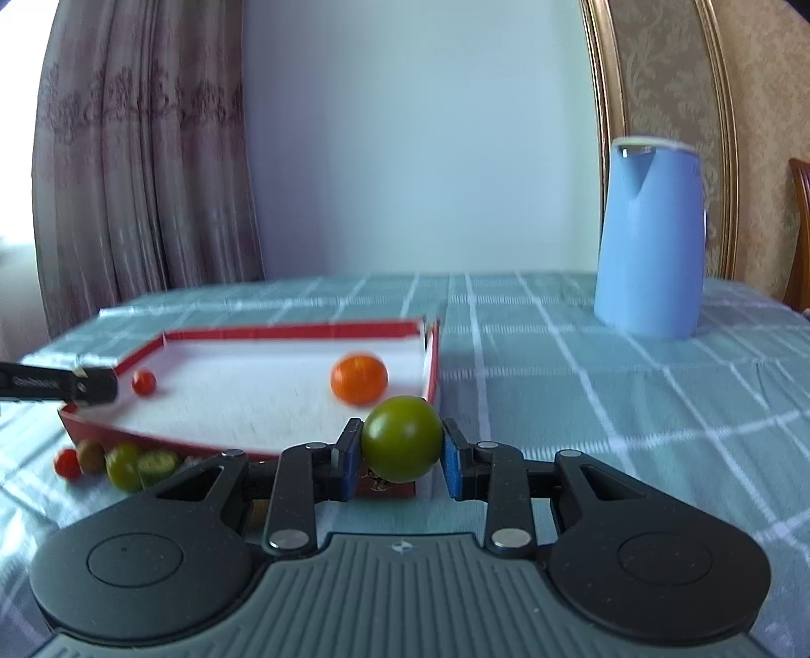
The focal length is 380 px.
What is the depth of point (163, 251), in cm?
102.8
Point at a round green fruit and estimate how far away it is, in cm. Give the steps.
Location: (403, 436)
Edges: (398, 396), (404, 484)
Span in the image = √((404 − 398)² + (484 − 396)²) = 88 px
Actual span ≈ 3.1 cm
Distance = focal length × actual span ÷ span in the image = 380 × 3.1 ÷ 88 = 13.4 cm
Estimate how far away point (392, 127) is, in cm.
107.0
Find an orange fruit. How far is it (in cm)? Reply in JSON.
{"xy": [360, 378], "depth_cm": 28.1}
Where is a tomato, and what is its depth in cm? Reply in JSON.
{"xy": [143, 382], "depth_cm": 31.4}
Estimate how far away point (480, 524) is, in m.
0.179
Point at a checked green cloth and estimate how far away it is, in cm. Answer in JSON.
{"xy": [582, 405], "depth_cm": 27.0}
